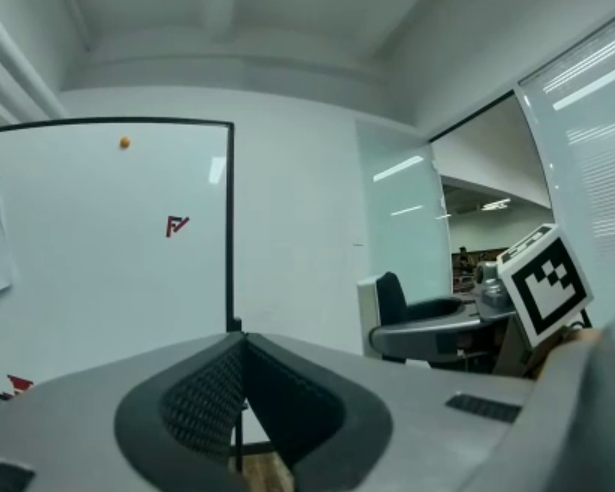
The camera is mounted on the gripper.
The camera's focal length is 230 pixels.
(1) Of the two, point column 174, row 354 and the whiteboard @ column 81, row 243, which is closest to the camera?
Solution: point column 174, row 354
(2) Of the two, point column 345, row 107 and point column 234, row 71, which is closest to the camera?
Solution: point column 234, row 71
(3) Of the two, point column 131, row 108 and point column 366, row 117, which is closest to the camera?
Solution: point column 131, row 108
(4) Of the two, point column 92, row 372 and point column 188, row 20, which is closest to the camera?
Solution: point column 92, row 372
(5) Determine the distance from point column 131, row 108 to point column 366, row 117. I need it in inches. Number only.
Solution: 74.0
